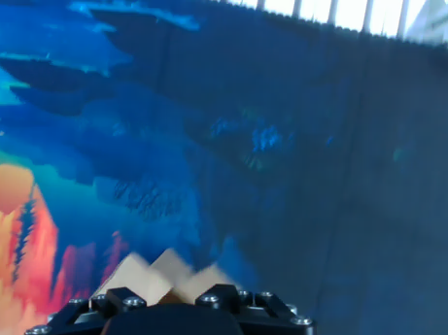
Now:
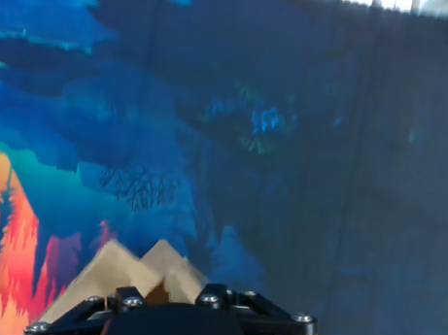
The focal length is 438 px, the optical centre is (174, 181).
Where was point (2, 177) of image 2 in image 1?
[25, 190]
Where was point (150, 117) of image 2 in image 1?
[160, 136]
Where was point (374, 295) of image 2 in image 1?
[364, 300]
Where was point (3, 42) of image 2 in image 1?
[27, 67]
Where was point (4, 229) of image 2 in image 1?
[26, 238]
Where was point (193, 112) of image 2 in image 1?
[199, 131]
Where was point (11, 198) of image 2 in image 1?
[33, 209]
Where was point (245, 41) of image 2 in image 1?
[246, 67]
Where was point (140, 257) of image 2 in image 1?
[149, 265]
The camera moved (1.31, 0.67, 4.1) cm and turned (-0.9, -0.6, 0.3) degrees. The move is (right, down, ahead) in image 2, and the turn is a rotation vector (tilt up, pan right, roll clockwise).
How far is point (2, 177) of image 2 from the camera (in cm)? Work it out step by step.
Match in image 1: (25, 190)
Lens distortion: small
With the camera's turn undone = (25, 190) rotated by (0.9, 0.6, -0.3) degrees = (30, 184)
Disparity in x = 30 - 2 = 28 px
Pixels from centre = 30 - 174 = -144 px
Depth = (focal length * move right - pixels from centre * move ahead) / disparity = (438 * 1.31 - (-144) * 4.1) / 28 = (573.78 - (-590.4)) / 28 = 1164.18 / 28 = 41.6 cm
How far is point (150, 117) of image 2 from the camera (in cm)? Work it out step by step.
Match in image 1: (160, 136)
Lens distortion: small
With the camera's turn undone = (160, 136) rotated by (0.9, 0.6, -0.3) degrees = (164, 129)
Disparity in x = 164 - 150 = 14 px
Pixels from centre = 164 - 174 = -10 px
Depth = (focal length * move right - pixels from centre * move ahead) / disparity = (438 * 1.31 - (-10) * 4.1) / 14 = (573.78 - (-41)) / 14 = 614.78 / 14 = 43.9 cm
